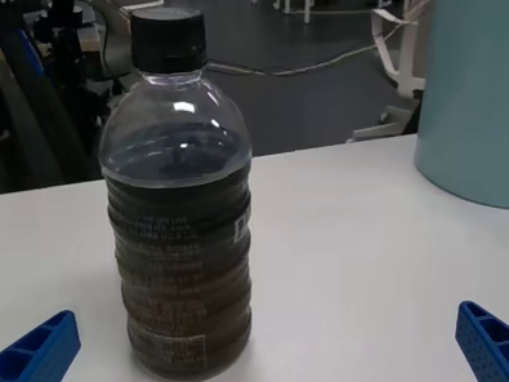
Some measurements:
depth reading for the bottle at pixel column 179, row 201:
0.211 meters
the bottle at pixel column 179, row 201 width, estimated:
0.065 meters
